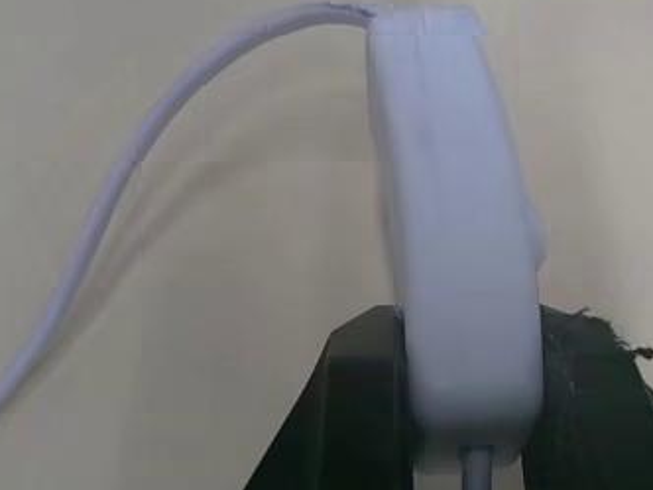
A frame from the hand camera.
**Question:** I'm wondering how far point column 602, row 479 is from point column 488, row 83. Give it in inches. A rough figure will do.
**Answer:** 2

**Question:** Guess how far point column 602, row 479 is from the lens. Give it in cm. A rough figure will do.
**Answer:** 6

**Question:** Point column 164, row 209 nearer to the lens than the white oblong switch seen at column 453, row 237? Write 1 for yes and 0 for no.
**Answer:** 0

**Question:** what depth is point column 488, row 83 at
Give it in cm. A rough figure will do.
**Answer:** 9

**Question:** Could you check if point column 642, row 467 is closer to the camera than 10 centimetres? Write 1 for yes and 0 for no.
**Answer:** 1

